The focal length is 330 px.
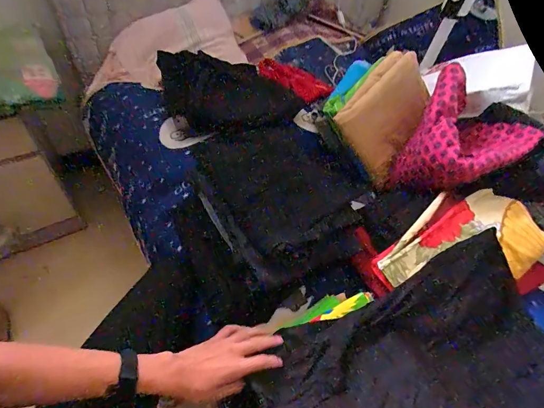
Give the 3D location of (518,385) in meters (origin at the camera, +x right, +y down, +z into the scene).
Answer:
(0.445, 0.328, 0.601)

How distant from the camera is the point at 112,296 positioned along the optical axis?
24.49 inches

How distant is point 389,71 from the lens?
839mm

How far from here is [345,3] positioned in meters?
1.64

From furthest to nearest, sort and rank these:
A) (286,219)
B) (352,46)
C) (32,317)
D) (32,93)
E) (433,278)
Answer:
(352,46) > (286,219) > (433,278) > (32,317) > (32,93)

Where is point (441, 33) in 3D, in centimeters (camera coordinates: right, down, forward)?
(61.2, -61.8, 120.9)

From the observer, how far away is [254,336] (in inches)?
21.61

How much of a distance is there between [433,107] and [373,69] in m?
0.18

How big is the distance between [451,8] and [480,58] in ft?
0.98

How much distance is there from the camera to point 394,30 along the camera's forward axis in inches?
53.66

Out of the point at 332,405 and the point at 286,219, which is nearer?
the point at 332,405

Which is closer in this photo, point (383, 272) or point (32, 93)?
point (32, 93)

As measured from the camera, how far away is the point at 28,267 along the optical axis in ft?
1.77

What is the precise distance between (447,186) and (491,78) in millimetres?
399

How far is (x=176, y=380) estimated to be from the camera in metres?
0.47

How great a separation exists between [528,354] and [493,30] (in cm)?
123.2

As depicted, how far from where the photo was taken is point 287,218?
795 mm

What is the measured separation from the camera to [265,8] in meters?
1.34

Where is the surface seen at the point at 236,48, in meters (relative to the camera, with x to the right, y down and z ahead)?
(-0.152, -0.665, 1.400)

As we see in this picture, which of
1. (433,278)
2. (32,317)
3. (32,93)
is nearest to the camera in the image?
(32,93)

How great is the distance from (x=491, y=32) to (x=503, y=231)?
1001 millimetres

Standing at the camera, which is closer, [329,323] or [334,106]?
[329,323]

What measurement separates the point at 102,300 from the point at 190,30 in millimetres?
1088
